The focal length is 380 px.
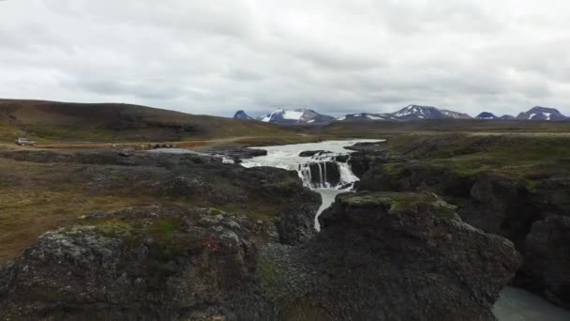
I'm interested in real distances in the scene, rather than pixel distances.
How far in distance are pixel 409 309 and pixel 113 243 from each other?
17490 millimetres

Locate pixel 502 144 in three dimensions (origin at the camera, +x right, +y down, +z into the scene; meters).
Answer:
(38.25, -2.88, 67.00)

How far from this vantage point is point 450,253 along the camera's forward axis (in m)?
24.1

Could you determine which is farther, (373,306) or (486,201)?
(486,201)

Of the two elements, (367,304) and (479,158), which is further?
(479,158)

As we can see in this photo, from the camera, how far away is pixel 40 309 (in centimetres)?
1789

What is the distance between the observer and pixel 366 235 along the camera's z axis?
86.2 ft

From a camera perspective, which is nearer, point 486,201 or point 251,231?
point 251,231

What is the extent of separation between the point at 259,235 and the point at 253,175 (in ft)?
45.5

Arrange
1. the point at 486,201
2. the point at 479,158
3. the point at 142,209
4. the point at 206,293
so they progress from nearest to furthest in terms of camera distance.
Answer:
the point at 206,293
the point at 142,209
the point at 486,201
the point at 479,158

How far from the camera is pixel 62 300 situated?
18453 mm

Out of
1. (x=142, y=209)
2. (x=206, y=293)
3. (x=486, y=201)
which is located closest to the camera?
(x=206, y=293)

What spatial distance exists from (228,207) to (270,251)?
807cm

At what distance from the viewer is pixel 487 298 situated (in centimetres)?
2370

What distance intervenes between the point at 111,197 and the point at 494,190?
38.9 m

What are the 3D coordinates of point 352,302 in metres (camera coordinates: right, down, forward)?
(4.09, 8.55, 22.98)

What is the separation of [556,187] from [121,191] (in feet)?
142

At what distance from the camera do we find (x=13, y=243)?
2388 cm

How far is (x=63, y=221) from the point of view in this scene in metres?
27.9

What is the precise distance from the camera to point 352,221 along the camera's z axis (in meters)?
27.3

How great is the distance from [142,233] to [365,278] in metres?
13.8

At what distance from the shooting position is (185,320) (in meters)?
19.7

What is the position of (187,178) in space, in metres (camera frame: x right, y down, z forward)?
(-9.81, 1.85, 38.59)
